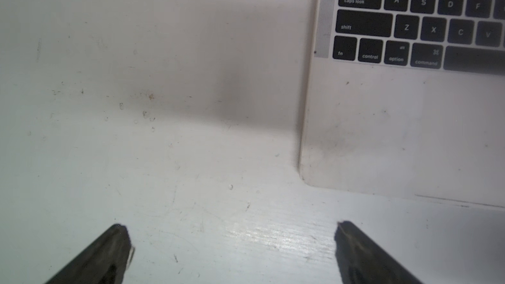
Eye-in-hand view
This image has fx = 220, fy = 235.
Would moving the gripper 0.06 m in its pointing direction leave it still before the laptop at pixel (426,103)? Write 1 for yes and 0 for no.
1
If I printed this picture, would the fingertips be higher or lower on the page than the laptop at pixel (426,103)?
lower
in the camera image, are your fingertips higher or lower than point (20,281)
higher
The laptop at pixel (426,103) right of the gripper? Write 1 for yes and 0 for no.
1
